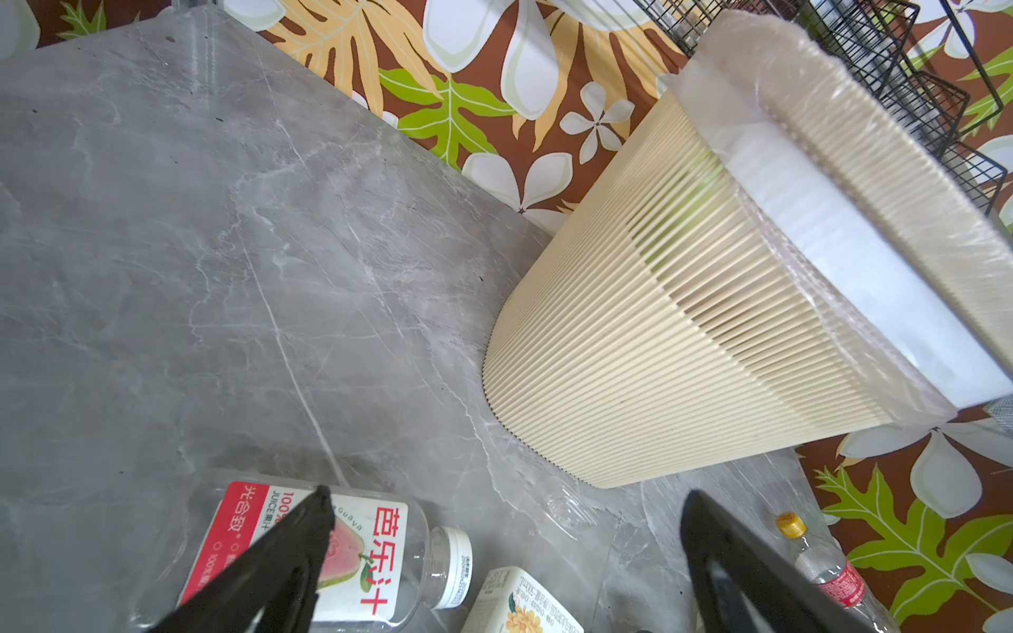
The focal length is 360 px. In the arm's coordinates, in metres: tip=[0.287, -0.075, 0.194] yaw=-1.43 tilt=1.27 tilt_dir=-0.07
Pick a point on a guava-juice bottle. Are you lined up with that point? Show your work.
Guava-juice bottle: pixel (378, 544)
Going straight down, the gripper lands at: (351, 579)
Gap right in the image ≈ 0.010 m
Gap up in the image ≈ 0.016 m
Image right, in the arm's axes = (cos(yaw), sin(yaw)) = (cos(-1.43), sin(-1.43)) = (0.140, -0.990)
Image up, in the arm's axes = (-sin(yaw), cos(yaw)) = (0.990, 0.140)
Move = gap right × image right + gap up × image up = 0.010 × (0.140, -0.990) + 0.016 × (0.990, 0.140) = (0.017, -0.008) m
Target = tip + move = (0.287, -0.075) + (0.017, -0.008) = (0.304, -0.083) m
Distance to move = √(0.017² + (-0.008)²) = 0.019 m
Lined up (within 0.02 m)? 0.019 < 0.02, so yes
